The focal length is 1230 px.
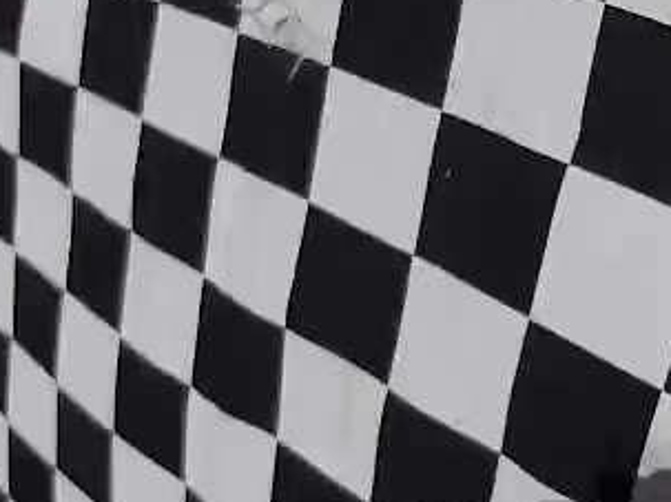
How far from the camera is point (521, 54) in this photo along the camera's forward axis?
0.142m

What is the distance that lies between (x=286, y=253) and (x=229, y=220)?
0.014m

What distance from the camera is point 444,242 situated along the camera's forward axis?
0.515 feet

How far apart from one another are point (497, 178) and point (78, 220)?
0.097m

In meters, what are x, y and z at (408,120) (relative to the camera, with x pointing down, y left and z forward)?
(-0.017, -0.009, 0.157)

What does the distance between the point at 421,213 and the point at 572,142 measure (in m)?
0.026

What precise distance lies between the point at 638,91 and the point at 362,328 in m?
0.056

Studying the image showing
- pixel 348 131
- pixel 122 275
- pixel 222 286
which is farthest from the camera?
pixel 122 275

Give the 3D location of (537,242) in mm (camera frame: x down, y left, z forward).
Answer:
(-1, -24, 146)

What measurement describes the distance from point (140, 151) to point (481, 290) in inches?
2.85

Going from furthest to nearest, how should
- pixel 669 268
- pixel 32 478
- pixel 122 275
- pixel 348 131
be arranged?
pixel 32 478 → pixel 122 275 → pixel 348 131 → pixel 669 268

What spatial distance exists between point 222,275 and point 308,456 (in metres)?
0.031

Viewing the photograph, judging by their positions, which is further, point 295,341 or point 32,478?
point 32,478

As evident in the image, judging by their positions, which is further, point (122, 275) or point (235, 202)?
point (122, 275)

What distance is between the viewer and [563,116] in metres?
0.140

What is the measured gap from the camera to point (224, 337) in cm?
19.3

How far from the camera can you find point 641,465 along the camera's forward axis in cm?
14.1

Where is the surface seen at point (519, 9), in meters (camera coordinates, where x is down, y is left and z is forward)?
(-0.029, -0.022, 0.141)

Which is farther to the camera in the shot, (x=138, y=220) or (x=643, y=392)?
(x=138, y=220)

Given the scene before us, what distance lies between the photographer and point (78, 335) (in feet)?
0.738

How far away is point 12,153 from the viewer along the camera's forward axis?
232mm

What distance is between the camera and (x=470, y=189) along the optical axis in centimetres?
15.2

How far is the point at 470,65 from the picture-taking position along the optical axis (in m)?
0.148
